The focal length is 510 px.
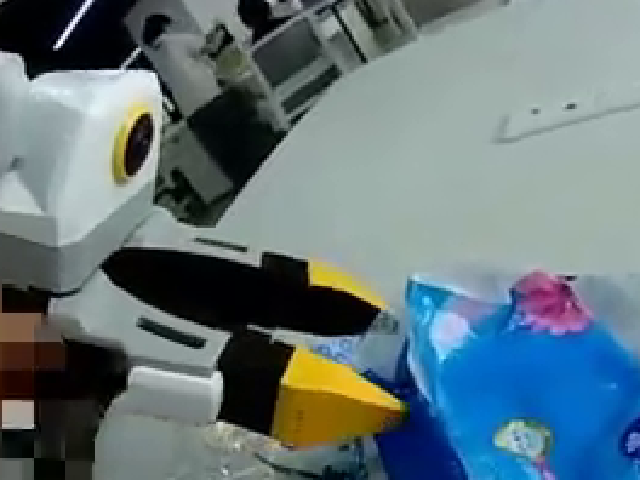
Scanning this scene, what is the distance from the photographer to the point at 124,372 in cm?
14.0

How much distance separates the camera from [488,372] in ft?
0.544

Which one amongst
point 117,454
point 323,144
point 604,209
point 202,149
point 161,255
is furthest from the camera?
point 202,149

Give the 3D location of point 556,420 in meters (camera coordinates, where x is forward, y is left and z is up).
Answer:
(0.135, -0.070, -0.054)

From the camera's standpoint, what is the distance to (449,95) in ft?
1.849

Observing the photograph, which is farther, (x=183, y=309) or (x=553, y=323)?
(x=183, y=309)

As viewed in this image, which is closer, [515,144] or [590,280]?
[590,280]

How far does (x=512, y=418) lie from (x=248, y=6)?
324.3 cm

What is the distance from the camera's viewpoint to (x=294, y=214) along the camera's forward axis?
552 mm

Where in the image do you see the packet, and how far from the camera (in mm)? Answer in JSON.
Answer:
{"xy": [558, 418], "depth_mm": 135}

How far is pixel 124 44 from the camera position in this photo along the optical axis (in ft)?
18.295

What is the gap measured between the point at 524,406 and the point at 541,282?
0.220 feet

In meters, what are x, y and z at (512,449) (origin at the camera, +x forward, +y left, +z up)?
(0.130, -0.054, -0.060)

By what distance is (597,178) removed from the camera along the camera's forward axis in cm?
28.2

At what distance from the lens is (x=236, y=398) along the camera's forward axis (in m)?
0.147

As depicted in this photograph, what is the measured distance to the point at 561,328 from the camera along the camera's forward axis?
0.574ft

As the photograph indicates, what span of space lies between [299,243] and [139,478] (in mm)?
249

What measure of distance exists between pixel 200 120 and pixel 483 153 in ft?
11.436
